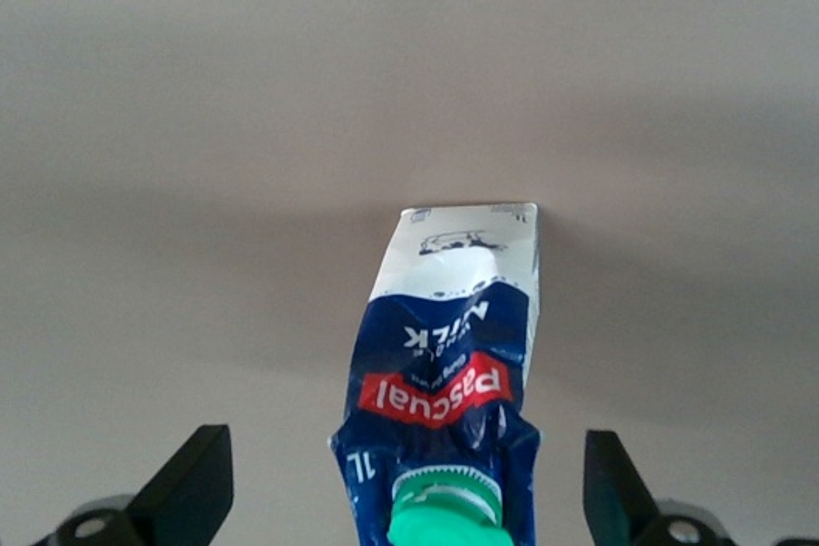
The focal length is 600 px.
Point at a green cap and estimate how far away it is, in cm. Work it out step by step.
Position in the image: (447, 532)
Opposite edges: (391, 522), (501, 522)
Span in the image = 501 - 391 = 110 px
Actual span ≈ 2.9 cm
Distance = focal length · actual span / span in the image = 600 · 2.9 / 110 = 15.8 cm
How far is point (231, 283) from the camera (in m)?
0.363
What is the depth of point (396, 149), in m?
0.323
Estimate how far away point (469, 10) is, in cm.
29.3
